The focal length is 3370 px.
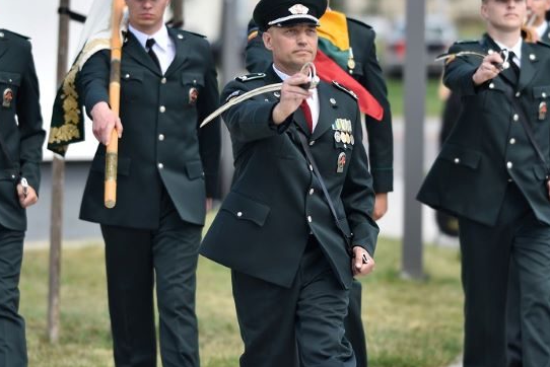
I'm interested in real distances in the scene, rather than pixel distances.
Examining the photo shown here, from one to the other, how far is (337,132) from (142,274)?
3261 mm

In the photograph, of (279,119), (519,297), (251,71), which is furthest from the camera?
(519,297)

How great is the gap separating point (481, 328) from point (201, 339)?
17.3 ft

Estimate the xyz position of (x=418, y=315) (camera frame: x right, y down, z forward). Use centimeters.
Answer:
(104, 96, 2433)

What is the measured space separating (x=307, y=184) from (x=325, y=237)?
8.6 inches

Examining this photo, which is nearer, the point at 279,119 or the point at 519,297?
the point at 279,119

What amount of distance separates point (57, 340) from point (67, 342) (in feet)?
0.31

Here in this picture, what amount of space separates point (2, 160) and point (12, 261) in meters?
0.47

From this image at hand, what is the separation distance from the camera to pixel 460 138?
16.7m

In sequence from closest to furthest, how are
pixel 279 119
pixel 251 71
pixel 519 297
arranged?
pixel 279 119
pixel 251 71
pixel 519 297

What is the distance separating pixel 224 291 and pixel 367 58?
9863 millimetres

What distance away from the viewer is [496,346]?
655 inches

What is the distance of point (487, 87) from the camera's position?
54.0 feet

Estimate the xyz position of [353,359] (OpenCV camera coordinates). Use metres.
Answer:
(0.31, 0.68, 13.07)

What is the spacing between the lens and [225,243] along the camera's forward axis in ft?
42.4

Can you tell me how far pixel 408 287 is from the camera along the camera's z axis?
1063 inches

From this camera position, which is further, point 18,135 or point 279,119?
point 18,135

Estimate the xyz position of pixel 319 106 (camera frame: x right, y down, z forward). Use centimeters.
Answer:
(17, -29, 1297)

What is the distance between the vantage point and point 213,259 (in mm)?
12890

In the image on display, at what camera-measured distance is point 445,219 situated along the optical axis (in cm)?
3385

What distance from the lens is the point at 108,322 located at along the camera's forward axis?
22.4m

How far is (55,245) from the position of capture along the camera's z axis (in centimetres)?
2075

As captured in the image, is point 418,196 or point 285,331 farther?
point 418,196
